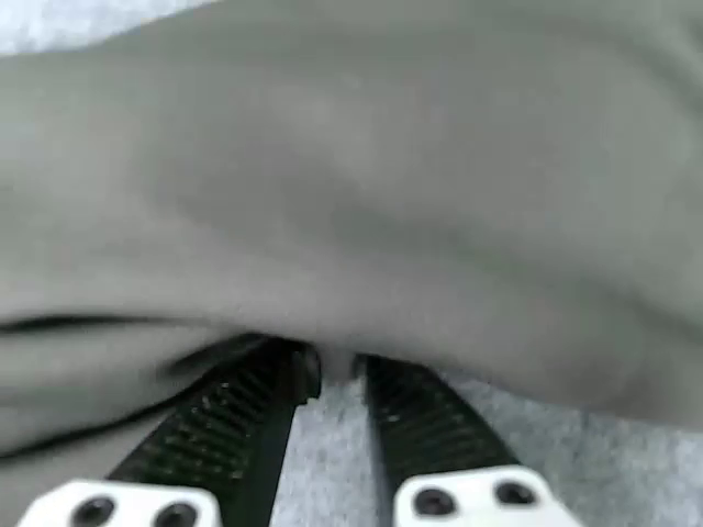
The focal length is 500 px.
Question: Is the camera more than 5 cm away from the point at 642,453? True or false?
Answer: true

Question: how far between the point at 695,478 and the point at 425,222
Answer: Just about 8.9 cm.

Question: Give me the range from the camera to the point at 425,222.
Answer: Roughly 14.0 cm from the viewpoint.

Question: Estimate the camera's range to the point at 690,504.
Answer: 11.6 cm from the camera.

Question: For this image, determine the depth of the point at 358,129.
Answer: I'd estimate 13.8 cm.

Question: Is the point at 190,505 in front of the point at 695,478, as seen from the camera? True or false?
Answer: true

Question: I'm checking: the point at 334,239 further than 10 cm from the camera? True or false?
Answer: true

